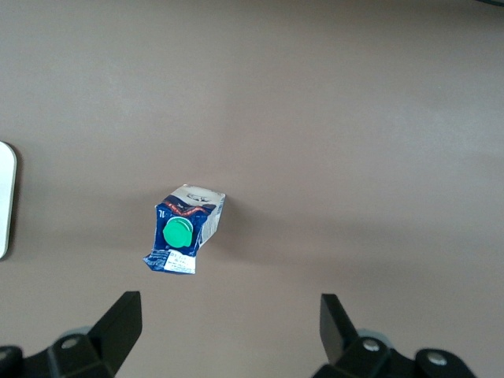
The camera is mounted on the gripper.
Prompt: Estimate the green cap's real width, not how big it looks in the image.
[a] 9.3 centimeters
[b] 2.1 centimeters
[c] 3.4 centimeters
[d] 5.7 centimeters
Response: [c]

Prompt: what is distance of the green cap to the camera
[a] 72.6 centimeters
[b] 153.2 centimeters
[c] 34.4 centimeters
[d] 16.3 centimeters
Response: [c]

